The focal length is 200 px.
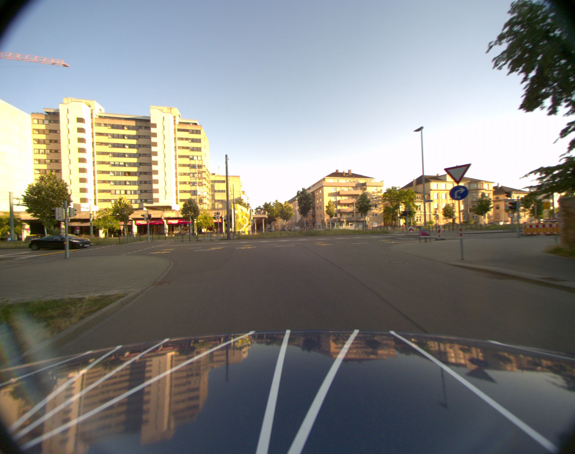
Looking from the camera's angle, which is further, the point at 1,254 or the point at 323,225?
the point at 323,225

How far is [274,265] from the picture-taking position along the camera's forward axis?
8.63 m

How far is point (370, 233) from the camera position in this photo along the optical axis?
26.8 m

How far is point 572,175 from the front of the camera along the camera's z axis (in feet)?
23.7

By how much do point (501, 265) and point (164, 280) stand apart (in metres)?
11.8

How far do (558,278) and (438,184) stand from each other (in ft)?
270

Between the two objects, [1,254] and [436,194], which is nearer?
[1,254]

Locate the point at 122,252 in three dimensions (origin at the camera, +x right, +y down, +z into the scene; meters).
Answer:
(-12.75, 1.76, 15.48)

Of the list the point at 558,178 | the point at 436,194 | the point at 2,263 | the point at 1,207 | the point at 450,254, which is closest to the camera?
the point at 558,178

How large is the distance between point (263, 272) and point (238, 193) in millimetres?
70526

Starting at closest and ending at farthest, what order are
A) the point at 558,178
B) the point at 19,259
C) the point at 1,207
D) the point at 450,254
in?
the point at 558,178
the point at 450,254
the point at 19,259
the point at 1,207

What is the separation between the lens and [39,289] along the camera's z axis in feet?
20.0

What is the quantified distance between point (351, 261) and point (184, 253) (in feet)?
36.1

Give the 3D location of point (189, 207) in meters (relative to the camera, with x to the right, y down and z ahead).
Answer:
(-16.86, -3.63, 34.35)

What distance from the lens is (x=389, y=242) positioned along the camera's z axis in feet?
56.1

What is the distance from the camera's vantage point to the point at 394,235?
23.5 m

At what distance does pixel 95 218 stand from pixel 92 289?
5738 centimetres

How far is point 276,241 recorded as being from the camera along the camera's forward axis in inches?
794

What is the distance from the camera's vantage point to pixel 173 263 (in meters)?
10.2

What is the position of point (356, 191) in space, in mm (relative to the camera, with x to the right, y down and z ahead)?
(21080, -11901, 63075)

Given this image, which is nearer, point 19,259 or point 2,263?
point 2,263

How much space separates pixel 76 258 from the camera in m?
13.0

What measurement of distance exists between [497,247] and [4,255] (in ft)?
110
